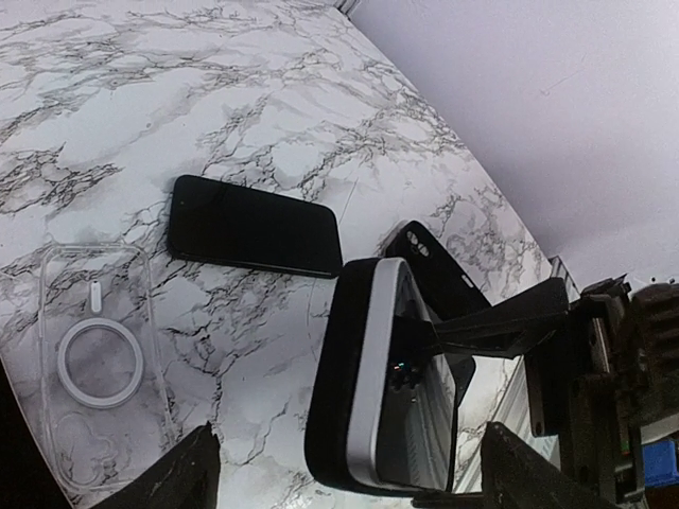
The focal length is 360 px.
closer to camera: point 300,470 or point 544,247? point 300,470
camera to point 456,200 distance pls approx. 49cm
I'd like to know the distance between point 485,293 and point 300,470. approx. 31cm
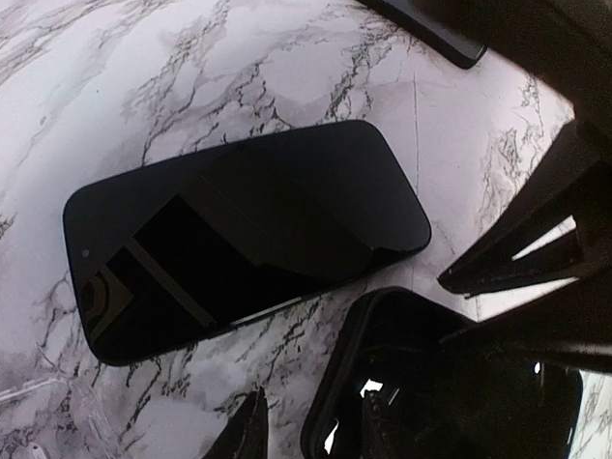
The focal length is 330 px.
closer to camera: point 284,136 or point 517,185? point 284,136
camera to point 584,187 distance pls approx. 7cm
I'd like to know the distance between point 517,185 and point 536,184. approx. 11cm
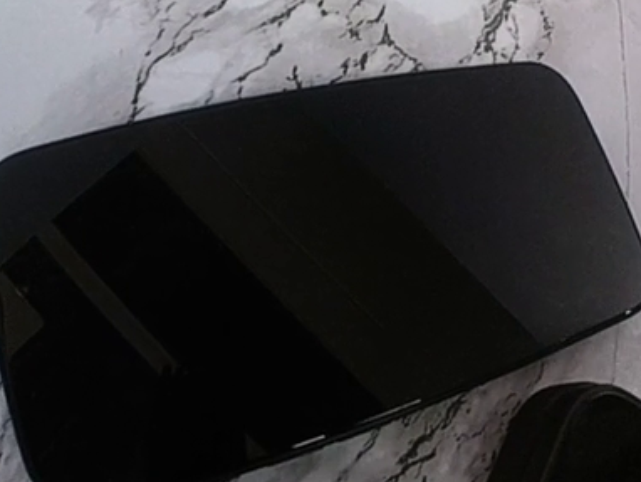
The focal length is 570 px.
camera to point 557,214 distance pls approx. 12cm
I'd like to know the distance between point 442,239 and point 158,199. approx. 6cm
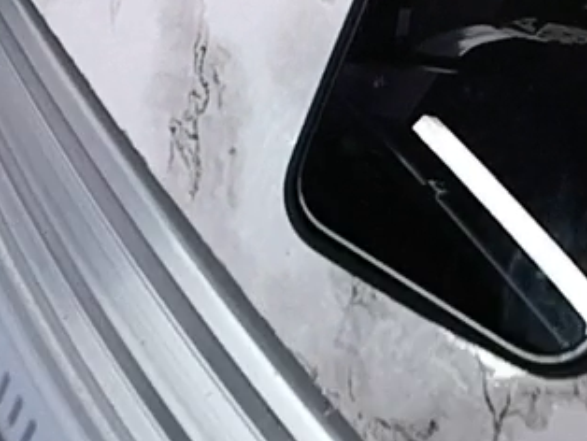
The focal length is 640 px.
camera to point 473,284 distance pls approx. 11cm
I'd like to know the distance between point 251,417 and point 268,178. approx. 6cm
